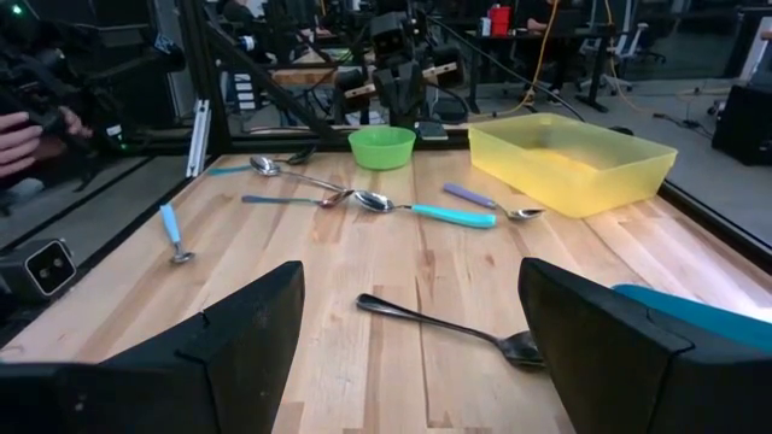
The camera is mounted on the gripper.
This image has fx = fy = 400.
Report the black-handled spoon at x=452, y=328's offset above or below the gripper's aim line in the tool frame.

6.2 in down

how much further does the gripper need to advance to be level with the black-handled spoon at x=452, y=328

7.5 in

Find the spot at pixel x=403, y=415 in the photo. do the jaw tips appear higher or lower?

higher

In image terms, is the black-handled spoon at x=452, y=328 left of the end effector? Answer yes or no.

no

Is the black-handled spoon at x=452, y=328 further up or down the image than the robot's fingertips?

down

